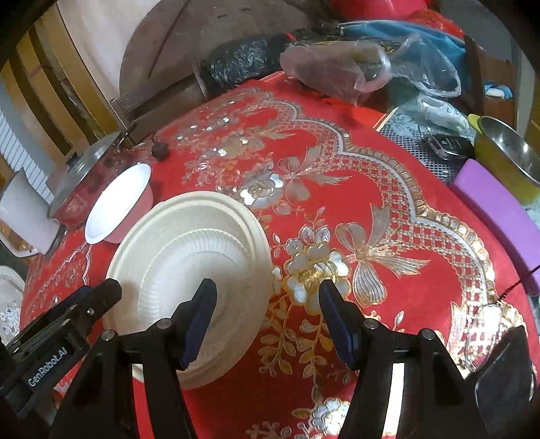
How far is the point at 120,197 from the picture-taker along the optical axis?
0.253 meters

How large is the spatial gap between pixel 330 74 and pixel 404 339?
332 mm

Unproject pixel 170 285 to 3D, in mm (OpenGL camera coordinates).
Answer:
(-89, -51, -171)

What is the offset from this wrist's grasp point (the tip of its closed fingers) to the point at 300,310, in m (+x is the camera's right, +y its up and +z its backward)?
(0.021, -0.019, -0.004)

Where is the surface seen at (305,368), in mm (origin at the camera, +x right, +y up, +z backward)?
(24, -88, -110)

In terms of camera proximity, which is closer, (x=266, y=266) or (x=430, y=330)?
(x=430, y=330)

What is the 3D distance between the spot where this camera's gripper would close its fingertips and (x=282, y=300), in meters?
0.020

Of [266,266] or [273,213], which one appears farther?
[273,213]

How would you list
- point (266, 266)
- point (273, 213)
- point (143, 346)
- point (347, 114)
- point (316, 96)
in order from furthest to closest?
point (316, 96) > point (347, 114) > point (273, 213) > point (266, 266) > point (143, 346)

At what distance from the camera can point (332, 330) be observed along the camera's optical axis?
8.5 cm

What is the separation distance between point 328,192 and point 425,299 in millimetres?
123

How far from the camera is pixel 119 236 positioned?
7.94 inches

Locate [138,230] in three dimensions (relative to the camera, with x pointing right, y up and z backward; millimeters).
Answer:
(-114, -1, -160)

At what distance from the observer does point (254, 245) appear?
0.118 metres

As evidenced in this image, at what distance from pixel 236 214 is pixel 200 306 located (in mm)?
68

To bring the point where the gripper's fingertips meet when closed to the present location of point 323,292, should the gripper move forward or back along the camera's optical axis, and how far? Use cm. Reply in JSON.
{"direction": "back", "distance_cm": 2.4}

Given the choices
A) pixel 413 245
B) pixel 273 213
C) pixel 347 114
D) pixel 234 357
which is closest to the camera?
pixel 234 357

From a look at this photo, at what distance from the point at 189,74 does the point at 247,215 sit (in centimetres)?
84.7

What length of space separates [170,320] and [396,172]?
215mm

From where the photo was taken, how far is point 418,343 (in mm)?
58

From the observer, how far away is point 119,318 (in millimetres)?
126

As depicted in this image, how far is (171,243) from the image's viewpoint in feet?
0.582

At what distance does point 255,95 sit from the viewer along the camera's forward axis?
0.372 meters

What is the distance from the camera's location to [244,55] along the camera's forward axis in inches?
18.23

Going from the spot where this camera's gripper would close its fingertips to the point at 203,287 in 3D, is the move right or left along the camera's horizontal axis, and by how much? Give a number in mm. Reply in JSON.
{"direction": "left", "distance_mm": 36}

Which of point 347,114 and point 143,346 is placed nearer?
point 143,346

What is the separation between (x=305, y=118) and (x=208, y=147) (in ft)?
0.500
